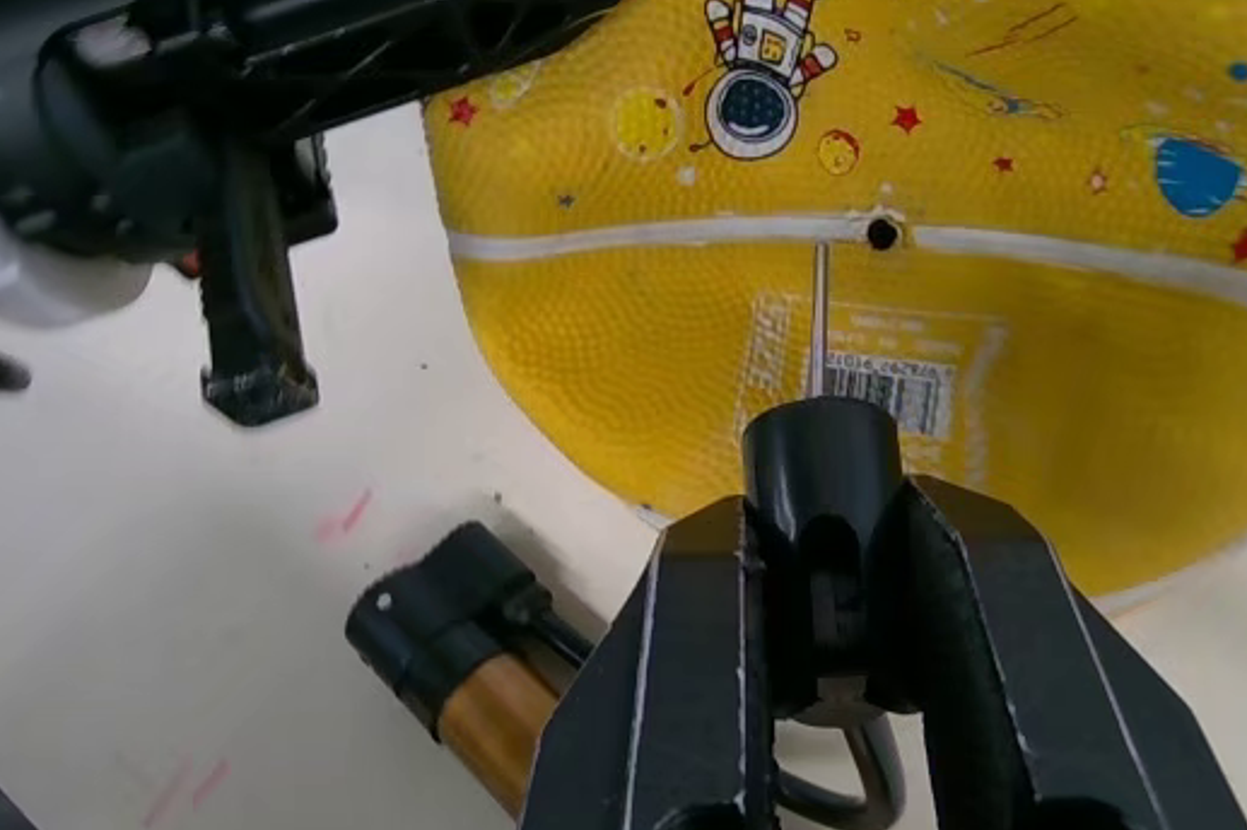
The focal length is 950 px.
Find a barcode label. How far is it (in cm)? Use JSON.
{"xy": [912, 392], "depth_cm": 16.8}
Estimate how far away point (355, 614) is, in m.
0.25
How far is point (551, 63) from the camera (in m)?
0.15
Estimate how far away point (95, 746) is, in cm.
29.2
